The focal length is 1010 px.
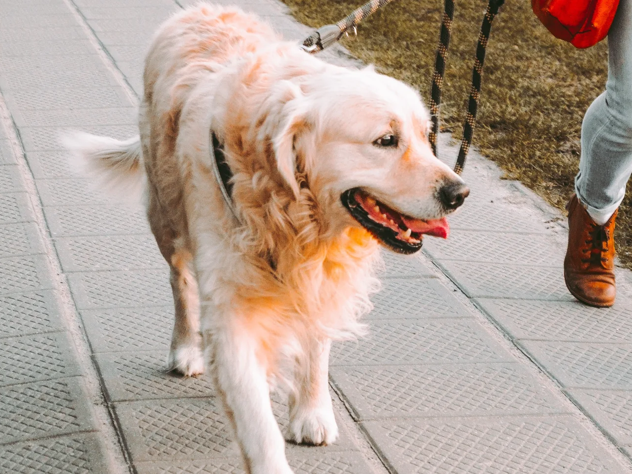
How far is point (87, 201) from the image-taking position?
4.68 metres

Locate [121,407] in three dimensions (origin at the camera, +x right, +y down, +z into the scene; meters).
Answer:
(-0.59, 0.52, 3.10)

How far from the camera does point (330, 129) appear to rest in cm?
246

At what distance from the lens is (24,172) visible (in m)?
4.92

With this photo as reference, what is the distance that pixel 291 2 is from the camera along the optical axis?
27.4ft

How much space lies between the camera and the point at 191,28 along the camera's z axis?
10.6 ft

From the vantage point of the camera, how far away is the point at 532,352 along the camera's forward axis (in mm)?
3559

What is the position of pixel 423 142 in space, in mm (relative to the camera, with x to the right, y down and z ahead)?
(276, -244, 2595)

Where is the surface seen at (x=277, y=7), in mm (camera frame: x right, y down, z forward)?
(-310, -1857, 8188)

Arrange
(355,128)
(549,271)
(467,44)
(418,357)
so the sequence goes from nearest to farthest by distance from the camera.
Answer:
1. (355,128)
2. (418,357)
3. (549,271)
4. (467,44)

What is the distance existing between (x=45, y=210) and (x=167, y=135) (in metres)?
1.77

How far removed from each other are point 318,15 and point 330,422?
5491 mm

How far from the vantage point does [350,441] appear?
2996 mm

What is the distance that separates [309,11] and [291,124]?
5.84 meters

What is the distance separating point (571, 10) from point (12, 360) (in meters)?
2.18

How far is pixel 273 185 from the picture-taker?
254cm

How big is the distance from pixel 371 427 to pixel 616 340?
1144 millimetres

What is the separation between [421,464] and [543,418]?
19.4 inches

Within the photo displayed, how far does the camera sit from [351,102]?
2456 millimetres

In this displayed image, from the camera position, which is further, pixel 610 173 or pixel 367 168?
pixel 610 173

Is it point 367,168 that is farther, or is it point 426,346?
point 426,346

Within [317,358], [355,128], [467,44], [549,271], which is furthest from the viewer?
[467,44]

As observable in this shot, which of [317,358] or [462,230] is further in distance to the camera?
[462,230]
